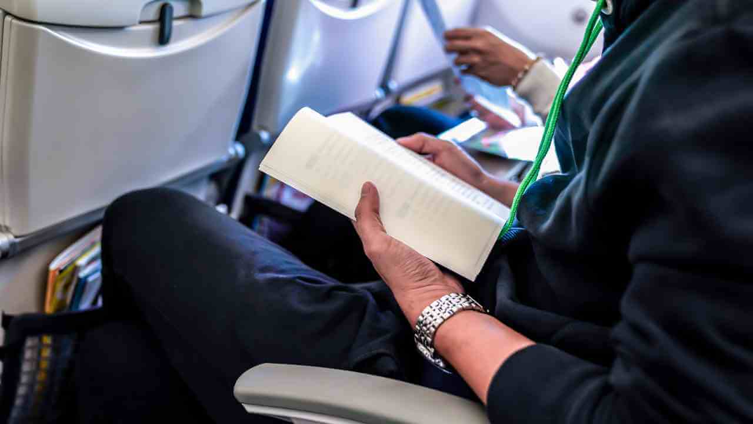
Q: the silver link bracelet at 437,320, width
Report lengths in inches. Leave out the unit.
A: 0.7
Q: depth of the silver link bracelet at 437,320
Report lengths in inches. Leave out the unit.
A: 31.8
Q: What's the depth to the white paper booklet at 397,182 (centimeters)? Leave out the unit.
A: 90.2
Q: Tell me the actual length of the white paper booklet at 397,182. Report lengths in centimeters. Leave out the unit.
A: 20.7
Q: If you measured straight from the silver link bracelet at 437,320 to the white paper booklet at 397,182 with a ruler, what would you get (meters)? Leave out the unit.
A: 0.148
